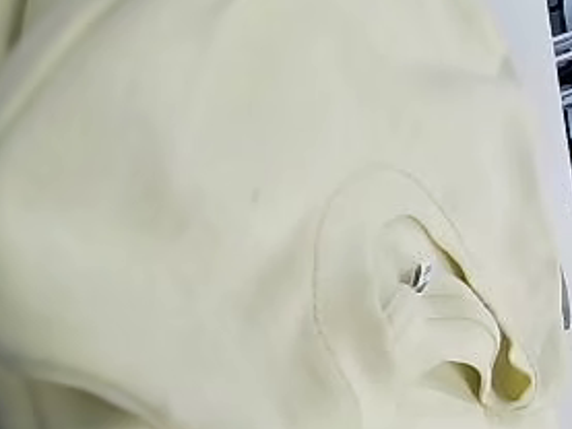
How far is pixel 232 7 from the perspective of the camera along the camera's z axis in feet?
0.391

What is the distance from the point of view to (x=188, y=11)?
0.357 ft

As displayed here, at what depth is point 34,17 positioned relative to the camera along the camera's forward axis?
10.7 cm

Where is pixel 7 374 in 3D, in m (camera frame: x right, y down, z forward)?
(-0.031, 0.018, 0.073)

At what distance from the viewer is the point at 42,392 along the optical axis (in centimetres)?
7.5

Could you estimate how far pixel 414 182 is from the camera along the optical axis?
0.173 metres

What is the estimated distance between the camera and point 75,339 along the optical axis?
0.073m

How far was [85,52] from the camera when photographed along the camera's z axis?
0.093m

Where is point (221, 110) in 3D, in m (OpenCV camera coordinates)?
(-0.010, -0.017, 0.110)

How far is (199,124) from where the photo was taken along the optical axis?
0.340 ft

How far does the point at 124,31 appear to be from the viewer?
0.322 ft

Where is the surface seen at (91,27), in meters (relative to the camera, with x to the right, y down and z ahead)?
(-0.027, -0.026, 0.096)
